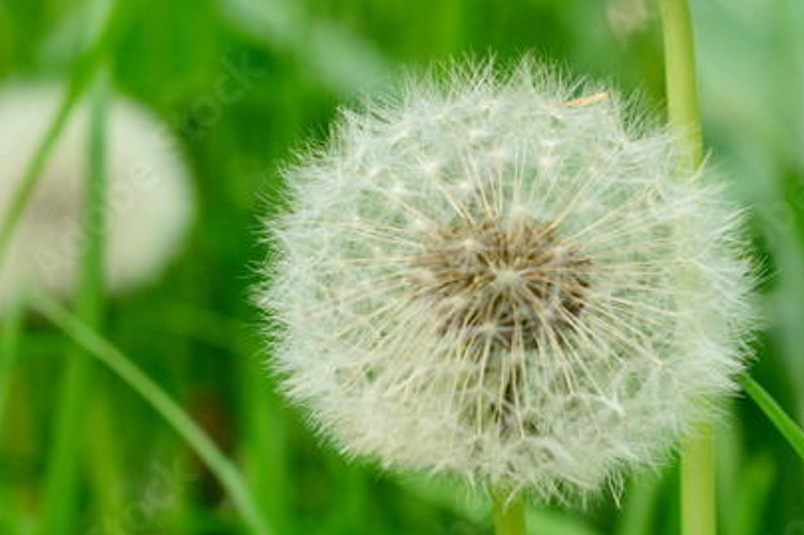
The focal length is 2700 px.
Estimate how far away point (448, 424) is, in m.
0.249
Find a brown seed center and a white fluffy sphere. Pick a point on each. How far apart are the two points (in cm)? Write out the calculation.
Brown seed center: at (502, 283), depth ≈ 25.2 cm
White fluffy sphere: at (504, 283), depth ≈ 25.2 cm
Difference in the image plane ≈ 0.0 cm
Depth difference = 25.2 - 25.2 = 0.0 cm
Distance = √(difference in the image plane² + depth difference²) = √(0.0² + 0.0²) = 0.0 cm
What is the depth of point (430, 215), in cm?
25.6
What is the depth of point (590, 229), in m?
0.254
